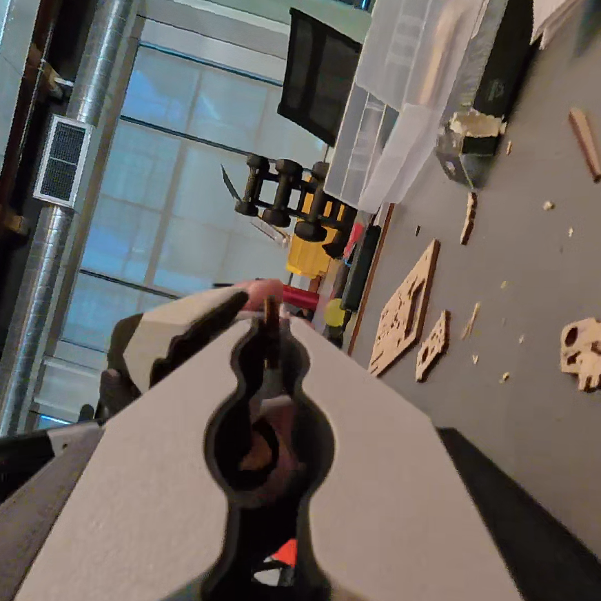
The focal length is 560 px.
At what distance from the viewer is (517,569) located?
68 mm

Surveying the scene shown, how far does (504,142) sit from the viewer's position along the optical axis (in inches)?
15.35

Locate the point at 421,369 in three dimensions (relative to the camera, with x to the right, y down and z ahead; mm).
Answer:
(83, 54, 394)

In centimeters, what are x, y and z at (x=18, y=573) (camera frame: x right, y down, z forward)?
(-3.6, 3.5, 6.3)

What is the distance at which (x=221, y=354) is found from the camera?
113 mm

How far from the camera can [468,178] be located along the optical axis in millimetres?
405

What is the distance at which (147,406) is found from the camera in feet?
0.316

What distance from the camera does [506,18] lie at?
0.380m

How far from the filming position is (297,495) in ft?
0.956

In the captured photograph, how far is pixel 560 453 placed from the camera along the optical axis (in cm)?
19.7

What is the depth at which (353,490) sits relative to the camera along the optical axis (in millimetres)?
80
